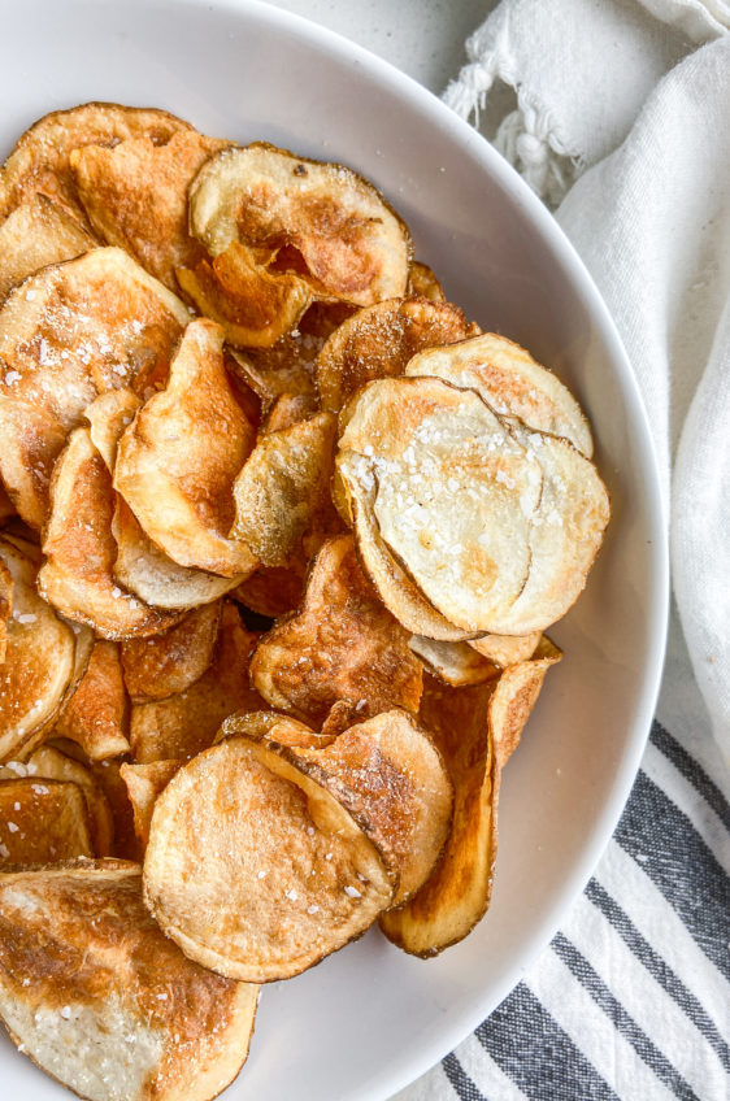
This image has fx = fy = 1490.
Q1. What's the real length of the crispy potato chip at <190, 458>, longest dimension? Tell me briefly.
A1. It's 0.049 m long.

